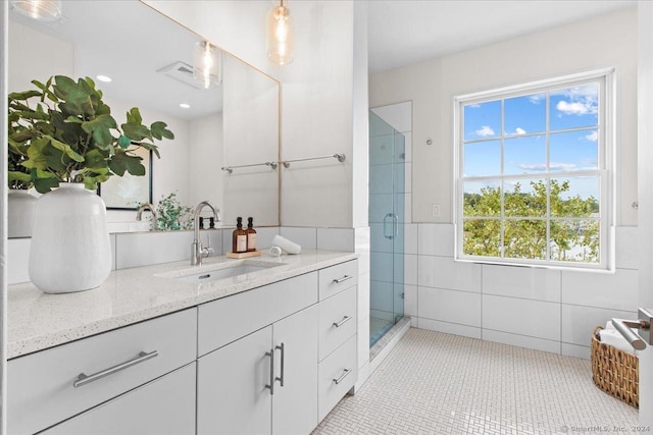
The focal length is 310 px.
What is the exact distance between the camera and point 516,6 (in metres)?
2.21

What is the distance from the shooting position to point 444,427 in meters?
1.55

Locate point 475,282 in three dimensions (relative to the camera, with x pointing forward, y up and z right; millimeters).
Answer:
(2697, -575, 1317)

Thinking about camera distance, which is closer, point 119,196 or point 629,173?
point 119,196

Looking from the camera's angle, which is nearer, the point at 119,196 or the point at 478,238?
the point at 119,196

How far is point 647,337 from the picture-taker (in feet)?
1.95

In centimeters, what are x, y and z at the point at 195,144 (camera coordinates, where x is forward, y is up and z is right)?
(162, 39, -69)

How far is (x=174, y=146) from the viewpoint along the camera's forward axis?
59.7 inches

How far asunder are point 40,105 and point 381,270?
233 centimetres

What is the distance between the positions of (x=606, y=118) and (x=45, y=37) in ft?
11.0

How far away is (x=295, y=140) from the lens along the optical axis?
2.11m

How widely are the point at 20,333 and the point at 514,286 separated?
2932 mm

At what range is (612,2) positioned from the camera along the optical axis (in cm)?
215

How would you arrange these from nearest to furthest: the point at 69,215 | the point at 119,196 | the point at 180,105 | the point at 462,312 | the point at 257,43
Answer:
the point at 69,215 → the point at 119,196 → the point at 180,105 → the point at 257,43 → the point at 462,312

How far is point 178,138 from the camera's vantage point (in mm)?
1538

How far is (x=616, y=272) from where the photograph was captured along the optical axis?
7.28 feet

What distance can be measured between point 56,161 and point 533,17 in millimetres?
3062

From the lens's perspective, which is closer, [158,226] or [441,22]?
[158,226]

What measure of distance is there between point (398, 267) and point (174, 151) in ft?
7.14

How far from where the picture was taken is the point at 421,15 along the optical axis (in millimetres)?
2314

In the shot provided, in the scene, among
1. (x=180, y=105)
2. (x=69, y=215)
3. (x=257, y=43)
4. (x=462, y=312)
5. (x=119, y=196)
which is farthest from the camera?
(x=462, y=312)

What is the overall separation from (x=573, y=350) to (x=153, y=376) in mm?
2855

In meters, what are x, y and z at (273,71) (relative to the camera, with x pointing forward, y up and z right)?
(2.18, 1.04, -0.37)
